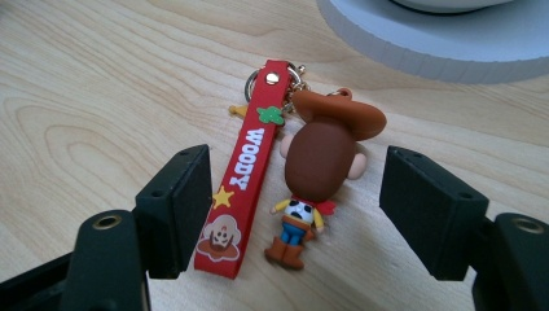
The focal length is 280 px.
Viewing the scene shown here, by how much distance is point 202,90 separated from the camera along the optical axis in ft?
0.53

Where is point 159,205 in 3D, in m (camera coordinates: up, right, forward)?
(-0.012, -0.027, 0.067)

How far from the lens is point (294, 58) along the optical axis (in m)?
0.17

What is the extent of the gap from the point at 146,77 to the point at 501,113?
0.632ft

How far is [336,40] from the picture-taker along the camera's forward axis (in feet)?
0.55

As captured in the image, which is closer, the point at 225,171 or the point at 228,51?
the point at 225,171

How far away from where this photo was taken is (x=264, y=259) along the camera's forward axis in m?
0.12

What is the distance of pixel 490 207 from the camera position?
0.381ft

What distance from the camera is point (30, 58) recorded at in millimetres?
189

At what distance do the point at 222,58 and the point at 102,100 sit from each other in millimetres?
74

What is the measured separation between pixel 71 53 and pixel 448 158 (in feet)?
0.77

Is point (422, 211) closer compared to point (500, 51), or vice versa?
point (422, 211)

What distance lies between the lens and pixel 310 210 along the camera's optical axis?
0.11 metres

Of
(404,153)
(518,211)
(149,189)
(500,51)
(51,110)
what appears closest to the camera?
(149,189)

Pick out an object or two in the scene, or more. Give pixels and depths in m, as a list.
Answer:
- keychain (319,163): 0.107 m
- red strap (244,175): 0.122 m

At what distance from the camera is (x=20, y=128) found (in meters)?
0.16

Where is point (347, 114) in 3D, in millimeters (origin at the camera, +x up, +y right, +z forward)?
(16, 28, 107)

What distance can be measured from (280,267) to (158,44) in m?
0.16
